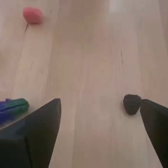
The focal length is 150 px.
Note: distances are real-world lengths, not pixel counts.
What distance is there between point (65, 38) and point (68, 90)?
0.093 meters

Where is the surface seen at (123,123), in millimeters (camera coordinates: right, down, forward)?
(54, 55, 209)

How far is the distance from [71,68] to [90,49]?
46mm

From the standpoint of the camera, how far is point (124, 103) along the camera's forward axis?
8.06 inches

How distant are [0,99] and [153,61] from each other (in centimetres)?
23.9

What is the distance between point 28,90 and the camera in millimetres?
225

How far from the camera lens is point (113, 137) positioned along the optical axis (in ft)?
0.669

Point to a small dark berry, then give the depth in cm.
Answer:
(132, 104), 20.0 cm

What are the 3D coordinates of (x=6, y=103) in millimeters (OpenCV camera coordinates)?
(-97, 24, 189)

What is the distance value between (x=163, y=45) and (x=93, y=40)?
0.117 m

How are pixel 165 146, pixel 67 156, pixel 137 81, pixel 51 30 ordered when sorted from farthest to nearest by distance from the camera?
1. pixel 51 30
2. pixel 137 81
3. pixel 67 156
4. pixel 165 146

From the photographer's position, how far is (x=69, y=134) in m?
0.206

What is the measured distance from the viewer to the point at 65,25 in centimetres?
26.7

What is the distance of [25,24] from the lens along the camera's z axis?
268 millimetres

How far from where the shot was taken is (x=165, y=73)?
9.16 inches

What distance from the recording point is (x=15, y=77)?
0.231 m

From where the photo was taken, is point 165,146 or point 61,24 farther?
point 61,24

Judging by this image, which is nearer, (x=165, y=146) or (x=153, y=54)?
(x=165, y=146)
